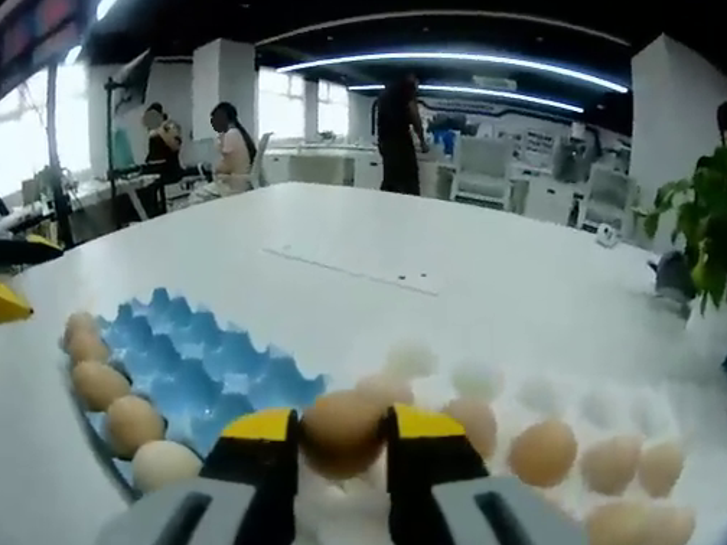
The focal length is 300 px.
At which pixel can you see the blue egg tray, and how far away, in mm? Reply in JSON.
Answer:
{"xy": [202, 365], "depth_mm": 185}

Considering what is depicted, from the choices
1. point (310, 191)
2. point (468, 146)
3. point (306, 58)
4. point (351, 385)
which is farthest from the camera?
point (306, 58)

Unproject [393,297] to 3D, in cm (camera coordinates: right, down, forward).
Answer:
(3.5, 3.0, 35.8)

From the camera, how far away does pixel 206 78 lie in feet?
10.35

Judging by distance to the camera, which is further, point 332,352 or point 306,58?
point 306,58

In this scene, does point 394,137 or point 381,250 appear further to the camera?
point 394,137

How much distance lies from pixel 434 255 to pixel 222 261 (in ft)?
1.11

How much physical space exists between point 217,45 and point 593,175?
4.55m

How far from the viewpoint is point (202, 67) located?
3099 millimetres

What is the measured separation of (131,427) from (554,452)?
0.746ft

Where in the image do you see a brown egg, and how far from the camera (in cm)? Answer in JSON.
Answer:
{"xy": [341, 428], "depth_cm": 10.5}

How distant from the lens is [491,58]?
10.958 ft

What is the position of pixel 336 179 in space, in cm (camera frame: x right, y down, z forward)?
(-30.8, -110.3, 346.4)

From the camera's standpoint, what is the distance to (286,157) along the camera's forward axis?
2.92 m

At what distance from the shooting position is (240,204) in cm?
79.5

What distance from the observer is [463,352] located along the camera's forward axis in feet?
0.88

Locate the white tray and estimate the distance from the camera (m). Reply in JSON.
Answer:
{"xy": [567, 411], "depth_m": 0.158}

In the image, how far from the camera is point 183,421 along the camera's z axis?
0.461ft

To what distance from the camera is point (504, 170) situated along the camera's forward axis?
6.821 feet

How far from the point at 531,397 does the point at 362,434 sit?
0.14 meters
